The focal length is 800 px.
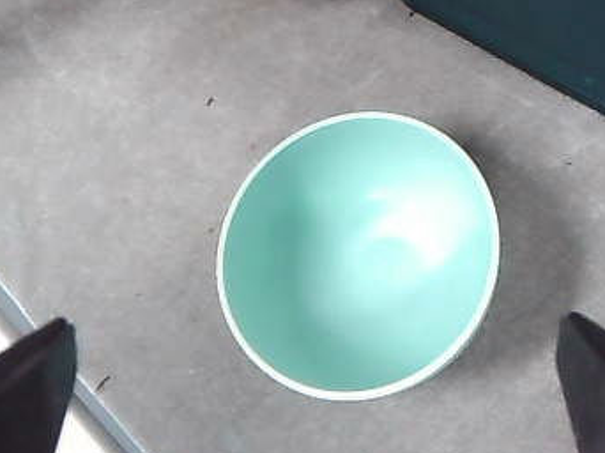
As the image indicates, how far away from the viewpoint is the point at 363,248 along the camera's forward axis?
14.93 inches

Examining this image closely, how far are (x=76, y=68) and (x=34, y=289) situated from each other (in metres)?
0.14

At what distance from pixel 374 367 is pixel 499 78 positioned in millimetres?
153

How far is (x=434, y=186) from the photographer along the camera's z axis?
0.35 meters

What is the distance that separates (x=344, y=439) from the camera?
359 mm

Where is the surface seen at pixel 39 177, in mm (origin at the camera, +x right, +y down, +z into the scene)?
(-154, -29, 471)

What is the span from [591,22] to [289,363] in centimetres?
21.2

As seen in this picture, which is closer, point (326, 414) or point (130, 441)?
point (326, 414)

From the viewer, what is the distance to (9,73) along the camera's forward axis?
1.674 feet

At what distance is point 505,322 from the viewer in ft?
1.14

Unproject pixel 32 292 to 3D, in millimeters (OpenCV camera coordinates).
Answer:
(-147, 36, 445)

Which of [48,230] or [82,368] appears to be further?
[48,230]

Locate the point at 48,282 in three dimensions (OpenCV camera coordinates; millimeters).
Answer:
(-139, 30, 444)

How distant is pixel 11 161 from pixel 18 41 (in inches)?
3.48

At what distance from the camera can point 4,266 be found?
1.504 feet

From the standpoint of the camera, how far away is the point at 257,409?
378 mm

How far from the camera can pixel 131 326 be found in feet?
1.36

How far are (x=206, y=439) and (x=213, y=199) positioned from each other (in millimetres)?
120

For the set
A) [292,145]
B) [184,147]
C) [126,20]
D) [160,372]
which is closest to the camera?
[292,145]

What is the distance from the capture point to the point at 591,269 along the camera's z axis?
340mm

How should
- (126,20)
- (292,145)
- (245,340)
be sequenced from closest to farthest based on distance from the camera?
1. (245,340)
2. (292,145)
3. (126,20)

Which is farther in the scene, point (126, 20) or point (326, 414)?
point (126, 20)
